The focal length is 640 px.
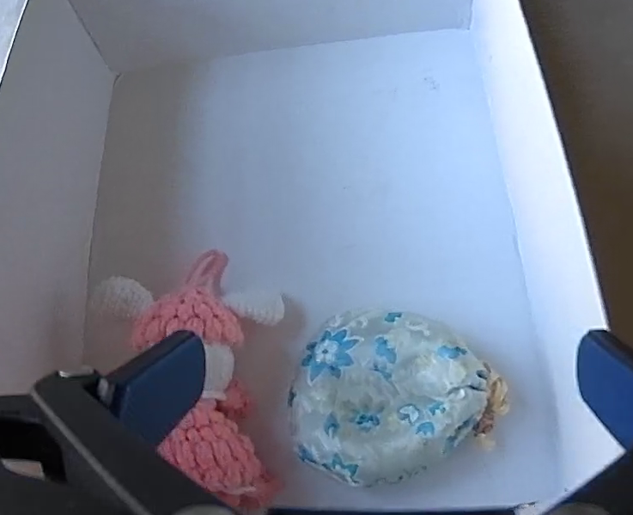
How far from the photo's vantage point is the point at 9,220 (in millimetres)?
295

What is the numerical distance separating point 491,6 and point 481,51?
6.2 centimetres

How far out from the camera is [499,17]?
30.1cm

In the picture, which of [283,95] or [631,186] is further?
[631,186]

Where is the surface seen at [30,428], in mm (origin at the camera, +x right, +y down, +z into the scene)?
(-42, 25, 84)

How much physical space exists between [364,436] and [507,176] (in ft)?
0.553

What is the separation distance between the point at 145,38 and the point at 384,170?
0.182 m

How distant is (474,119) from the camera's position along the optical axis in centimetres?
37.1

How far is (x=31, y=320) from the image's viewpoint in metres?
0.305

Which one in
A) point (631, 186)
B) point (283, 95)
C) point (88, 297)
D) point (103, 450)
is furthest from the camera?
point (631, 186)

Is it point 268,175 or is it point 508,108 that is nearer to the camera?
point 508,108

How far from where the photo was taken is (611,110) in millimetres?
543

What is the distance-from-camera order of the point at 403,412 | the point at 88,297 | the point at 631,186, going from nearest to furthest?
the point at 403,412
the point at 88,297
the point at 631,186

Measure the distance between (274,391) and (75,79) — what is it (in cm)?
22.3

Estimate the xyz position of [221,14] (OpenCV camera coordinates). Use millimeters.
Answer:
(-63, -152, 383)

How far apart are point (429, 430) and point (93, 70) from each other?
0.307 meters

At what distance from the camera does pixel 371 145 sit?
0.376 meters

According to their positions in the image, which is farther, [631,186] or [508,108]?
[631,186]

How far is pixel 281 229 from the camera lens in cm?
36.4

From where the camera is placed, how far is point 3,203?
0.291 metres

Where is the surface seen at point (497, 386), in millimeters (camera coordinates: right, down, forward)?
(84, 62, 290)

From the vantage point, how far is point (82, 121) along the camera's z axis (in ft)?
1.243

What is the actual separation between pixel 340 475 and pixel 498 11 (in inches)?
9.44
